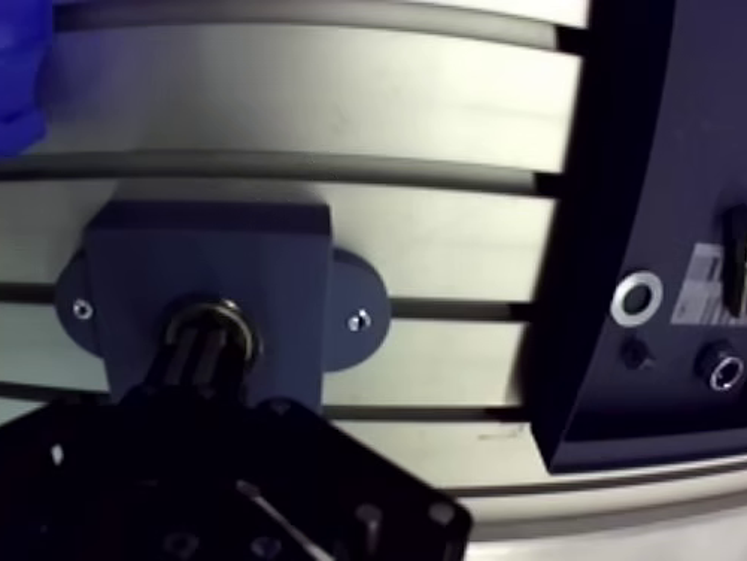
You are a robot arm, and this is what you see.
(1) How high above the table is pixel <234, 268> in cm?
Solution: 2
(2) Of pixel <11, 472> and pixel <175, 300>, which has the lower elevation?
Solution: pixel <175, 300>
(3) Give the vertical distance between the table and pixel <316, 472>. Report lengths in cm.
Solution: 9
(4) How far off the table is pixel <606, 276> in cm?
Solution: 3
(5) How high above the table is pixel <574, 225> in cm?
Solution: 0
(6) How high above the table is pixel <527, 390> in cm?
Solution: 0
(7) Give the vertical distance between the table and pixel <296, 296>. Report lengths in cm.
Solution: 2
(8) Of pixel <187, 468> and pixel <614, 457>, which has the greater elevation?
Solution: pixel <187, 468>
